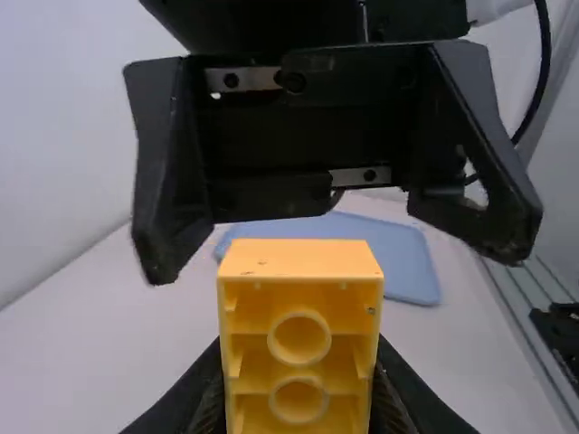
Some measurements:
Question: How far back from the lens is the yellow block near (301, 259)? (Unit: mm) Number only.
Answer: 81

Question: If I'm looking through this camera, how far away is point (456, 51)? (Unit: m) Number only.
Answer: 0.118

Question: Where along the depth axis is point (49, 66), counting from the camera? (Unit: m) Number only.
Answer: 0.458

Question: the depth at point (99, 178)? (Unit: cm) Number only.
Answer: 59.3

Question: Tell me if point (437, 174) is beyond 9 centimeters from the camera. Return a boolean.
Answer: true

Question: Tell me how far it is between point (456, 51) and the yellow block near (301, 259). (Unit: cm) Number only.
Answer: 9.2

